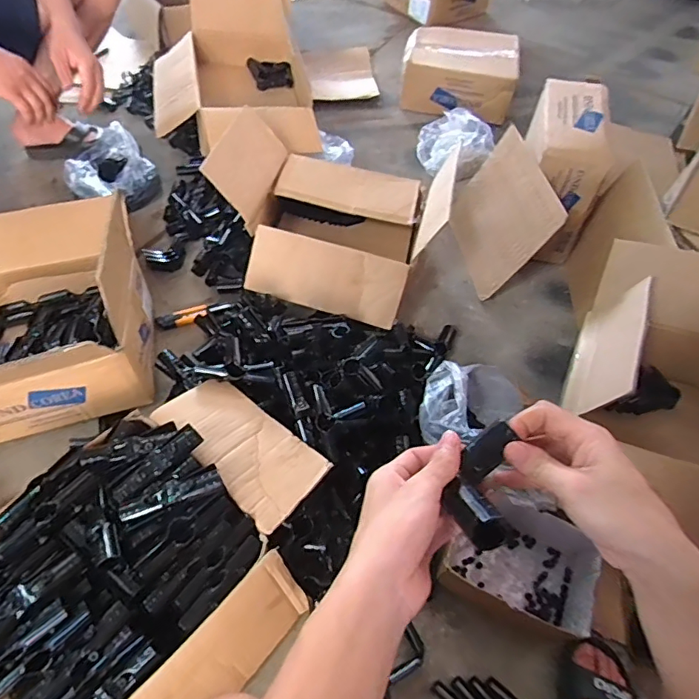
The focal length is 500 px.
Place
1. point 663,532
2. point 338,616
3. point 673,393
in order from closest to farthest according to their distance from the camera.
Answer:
1. point 338,616
2. point 663,532
3. point 673,393

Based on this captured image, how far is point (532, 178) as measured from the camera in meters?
1.061

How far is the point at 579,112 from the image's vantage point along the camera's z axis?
110.4cm

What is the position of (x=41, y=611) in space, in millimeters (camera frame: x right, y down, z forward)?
(-351, 298, 569)

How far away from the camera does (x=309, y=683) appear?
285 mm

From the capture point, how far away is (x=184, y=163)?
1.353 meters

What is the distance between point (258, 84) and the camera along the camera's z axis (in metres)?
1.444

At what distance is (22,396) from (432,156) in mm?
1078

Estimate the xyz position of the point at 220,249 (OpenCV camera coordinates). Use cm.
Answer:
(-28.4, -21.9, 109.7)

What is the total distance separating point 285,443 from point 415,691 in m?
0.390

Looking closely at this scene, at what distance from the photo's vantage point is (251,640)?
26.50 inches

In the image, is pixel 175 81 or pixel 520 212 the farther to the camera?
pixel 175 81

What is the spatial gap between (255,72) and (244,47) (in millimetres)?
67

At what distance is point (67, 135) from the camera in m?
1.288

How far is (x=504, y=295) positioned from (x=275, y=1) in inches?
40.41

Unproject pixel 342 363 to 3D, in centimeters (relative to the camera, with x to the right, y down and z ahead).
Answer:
(-1.2, 2.4, 87.0)

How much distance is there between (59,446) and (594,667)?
0.915 metres

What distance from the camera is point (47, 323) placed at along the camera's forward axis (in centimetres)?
92.1

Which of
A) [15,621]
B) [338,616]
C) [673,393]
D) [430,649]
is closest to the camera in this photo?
[338,616]

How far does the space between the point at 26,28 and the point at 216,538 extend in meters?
1.160

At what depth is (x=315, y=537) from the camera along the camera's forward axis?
0.743m

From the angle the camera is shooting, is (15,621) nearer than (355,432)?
Yes

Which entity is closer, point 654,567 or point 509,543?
point 654,567
